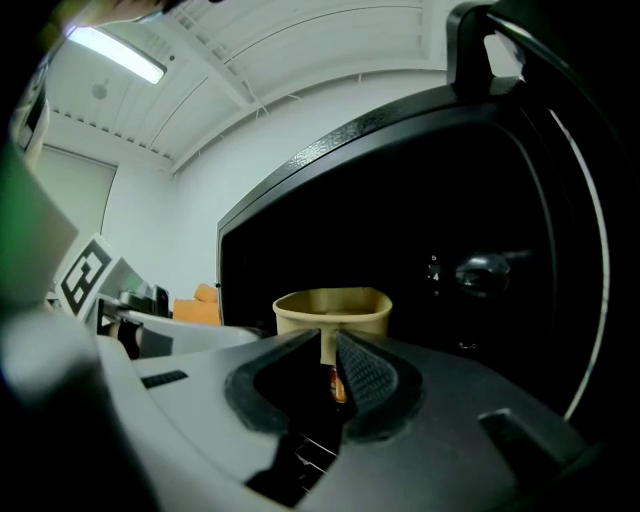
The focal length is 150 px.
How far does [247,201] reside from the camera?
15.4 centimetres

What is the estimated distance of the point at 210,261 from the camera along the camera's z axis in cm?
128.0

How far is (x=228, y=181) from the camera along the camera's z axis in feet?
4.27

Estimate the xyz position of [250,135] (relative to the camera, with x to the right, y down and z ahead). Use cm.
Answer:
(-80.2, -128.2, 128.3)

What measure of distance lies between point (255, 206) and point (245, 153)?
166.3 cm

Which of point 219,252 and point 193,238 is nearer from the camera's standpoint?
point 219,252

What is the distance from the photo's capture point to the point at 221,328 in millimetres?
78

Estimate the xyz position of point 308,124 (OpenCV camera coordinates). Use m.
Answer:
(-0.142, -1.114, 1.058)

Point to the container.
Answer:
[331,306]

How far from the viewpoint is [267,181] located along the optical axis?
12.9cm

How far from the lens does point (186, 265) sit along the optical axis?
1.41 meters

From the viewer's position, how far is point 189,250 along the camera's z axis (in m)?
1.42

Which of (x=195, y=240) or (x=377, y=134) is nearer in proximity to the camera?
(x=377, y=134)

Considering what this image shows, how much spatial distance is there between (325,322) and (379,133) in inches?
5.03

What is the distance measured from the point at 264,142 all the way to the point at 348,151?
1.62 metres

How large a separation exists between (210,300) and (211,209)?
36.75 inches

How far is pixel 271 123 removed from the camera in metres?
1.21

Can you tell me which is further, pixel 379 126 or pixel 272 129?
pixel 272 129
